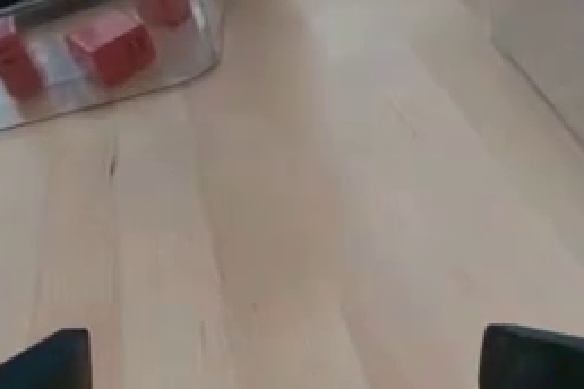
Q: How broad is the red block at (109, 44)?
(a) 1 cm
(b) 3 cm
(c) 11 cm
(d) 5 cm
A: d
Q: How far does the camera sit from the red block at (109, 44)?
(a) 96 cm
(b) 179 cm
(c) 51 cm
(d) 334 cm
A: c
